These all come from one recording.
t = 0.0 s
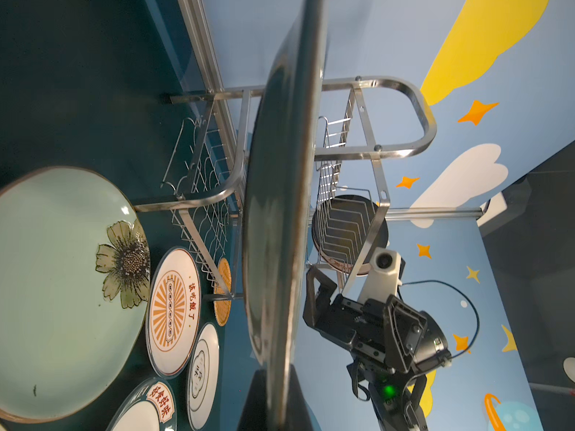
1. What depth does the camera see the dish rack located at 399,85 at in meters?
0.41
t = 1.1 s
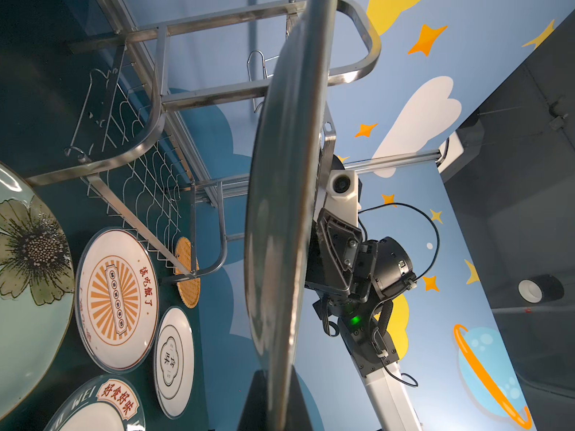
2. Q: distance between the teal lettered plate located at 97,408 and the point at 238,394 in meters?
0.54
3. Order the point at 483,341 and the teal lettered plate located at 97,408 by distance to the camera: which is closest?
teal lettered plate located at 97,408
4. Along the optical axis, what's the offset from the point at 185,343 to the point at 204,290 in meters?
0.26
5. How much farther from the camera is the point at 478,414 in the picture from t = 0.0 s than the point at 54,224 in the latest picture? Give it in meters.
0.48
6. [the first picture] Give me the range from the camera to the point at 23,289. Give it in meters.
0.16
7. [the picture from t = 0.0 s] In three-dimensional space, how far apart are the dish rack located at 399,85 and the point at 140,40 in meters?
0.38
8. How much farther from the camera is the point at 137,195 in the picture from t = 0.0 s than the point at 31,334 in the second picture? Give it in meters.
0.12
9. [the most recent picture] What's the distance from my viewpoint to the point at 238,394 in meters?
0.70
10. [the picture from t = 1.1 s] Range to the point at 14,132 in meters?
0.24
